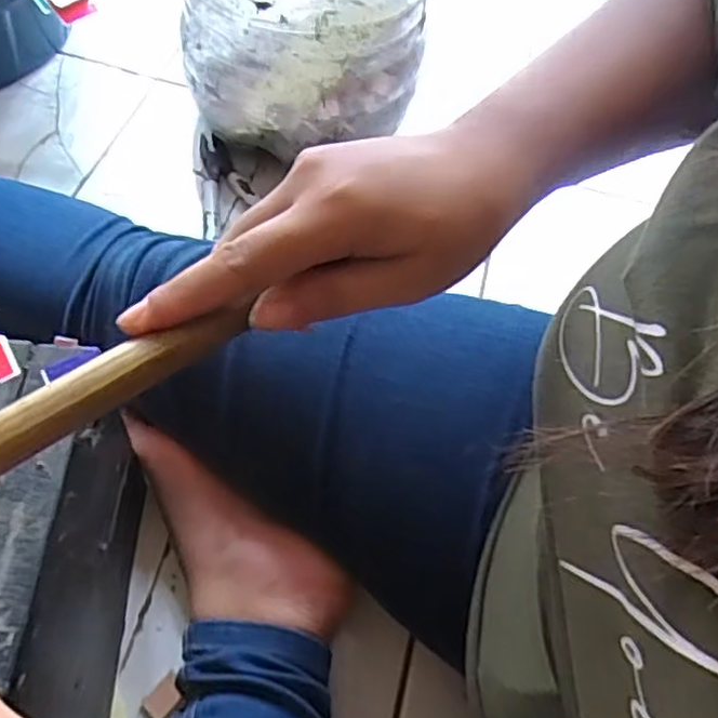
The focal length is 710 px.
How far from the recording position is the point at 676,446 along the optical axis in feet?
0.614

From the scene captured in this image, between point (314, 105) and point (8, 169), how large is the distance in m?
0.317

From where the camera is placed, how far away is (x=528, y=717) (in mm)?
318

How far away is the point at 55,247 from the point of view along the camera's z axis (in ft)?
1.675

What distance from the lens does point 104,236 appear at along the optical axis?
20.29 inches

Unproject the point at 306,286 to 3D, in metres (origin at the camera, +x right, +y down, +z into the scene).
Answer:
(-0.018, -0.026, 0.235)

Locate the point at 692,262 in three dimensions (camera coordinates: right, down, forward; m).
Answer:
(0.095, -0.029, 0.206)

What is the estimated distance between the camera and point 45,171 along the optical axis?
66.5 centimetres

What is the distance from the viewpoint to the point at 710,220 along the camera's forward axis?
209 millimetres

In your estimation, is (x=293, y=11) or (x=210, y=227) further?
(x=210, y=227)

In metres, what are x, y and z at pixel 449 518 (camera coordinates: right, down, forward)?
(0.048, 0.083, 0.405)

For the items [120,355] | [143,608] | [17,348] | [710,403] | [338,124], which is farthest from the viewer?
[338,124]

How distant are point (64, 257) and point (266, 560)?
0.846 feet

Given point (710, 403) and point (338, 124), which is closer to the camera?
point (710, 403)

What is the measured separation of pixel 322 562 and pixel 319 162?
0.297 m

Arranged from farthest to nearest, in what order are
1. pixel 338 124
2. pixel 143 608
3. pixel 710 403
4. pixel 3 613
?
pixel 338 124 > pixel 143 608 > pixel 3 613 > pixel 710 403

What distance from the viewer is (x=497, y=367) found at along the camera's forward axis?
42.7 centimetres

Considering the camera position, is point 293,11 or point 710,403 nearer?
point 710,403

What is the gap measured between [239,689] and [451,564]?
0.455 feet

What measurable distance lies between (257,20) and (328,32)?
0.191ft

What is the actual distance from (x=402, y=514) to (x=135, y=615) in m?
0.210

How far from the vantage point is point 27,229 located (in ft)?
1.706

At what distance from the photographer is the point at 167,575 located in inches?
20.19
